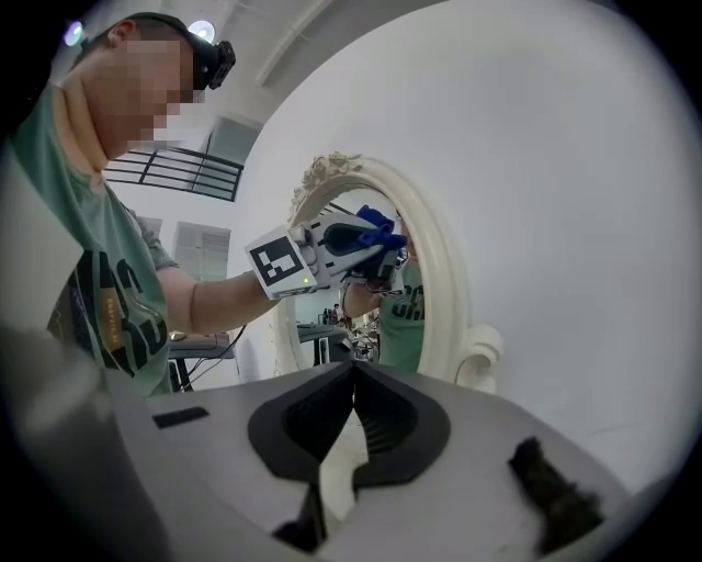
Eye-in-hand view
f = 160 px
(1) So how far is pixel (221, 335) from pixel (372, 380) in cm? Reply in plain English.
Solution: In the real scene, pixel (221, 335) and pixel (372, 380) are separated by 106.9 centimetres, point to point.
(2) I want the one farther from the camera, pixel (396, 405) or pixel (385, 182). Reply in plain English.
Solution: As for pixel (396, 405) and pixel (385, 182), the farther away is pixel (385, 182).
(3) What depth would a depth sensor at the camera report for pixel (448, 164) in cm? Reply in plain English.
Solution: From where the picture was taken, pixel (448, 164) is about 18.9 centimetres away.
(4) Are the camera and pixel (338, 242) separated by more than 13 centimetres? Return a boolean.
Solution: true
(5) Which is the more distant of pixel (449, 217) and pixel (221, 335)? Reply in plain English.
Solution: Depth comparison of pixel (449, 217) and pixel (221, 335): the farther is pixel (221, 335).
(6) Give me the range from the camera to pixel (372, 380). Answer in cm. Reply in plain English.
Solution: Measured from the camera, pixel (372, 380) is 8.4 centimetres away.
